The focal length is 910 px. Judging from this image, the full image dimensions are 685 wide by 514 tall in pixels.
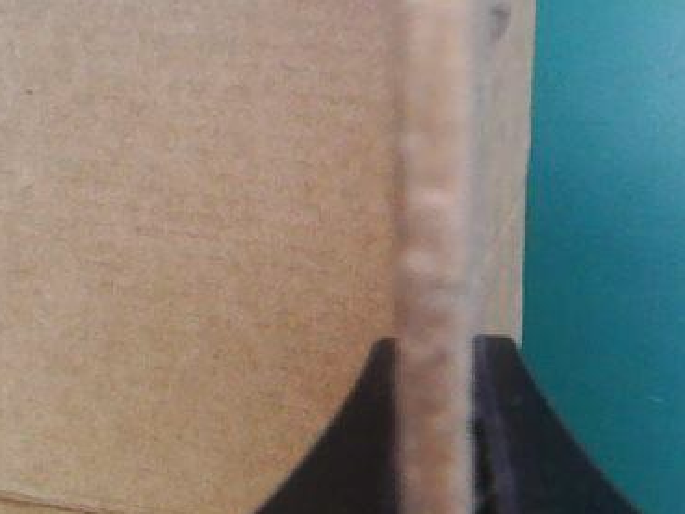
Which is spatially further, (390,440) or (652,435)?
(652,435)

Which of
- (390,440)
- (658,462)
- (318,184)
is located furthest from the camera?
(658,462)

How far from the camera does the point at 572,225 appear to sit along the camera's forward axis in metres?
0.329

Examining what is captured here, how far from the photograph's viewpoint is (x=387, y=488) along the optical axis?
0.085m

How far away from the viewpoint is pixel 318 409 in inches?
6.83

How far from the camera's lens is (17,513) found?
0.617ft

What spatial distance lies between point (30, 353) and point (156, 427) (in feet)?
0.088

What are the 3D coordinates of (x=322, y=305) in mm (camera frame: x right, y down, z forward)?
(-4, 9, 167)

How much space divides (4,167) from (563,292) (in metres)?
0.214

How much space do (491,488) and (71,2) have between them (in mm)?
111

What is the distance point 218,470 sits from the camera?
180mm

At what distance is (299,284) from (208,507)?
48mm

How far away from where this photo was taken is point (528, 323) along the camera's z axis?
0.333 m

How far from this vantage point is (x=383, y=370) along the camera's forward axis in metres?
0.109

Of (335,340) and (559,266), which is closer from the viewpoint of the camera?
(335,340)

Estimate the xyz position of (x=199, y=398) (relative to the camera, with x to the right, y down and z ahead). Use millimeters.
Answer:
(-26, 26, 176)

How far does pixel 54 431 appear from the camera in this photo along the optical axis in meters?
0.182

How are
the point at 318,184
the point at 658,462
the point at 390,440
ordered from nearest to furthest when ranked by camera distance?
the point at 390,440, the point at 318,184, the point at 658,462

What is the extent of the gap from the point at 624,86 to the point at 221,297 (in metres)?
0.212

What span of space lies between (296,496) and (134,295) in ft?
0.309

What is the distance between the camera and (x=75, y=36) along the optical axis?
158mm

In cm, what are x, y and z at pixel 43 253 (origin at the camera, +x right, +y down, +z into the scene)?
(-5.3, -0.1, 17.2)
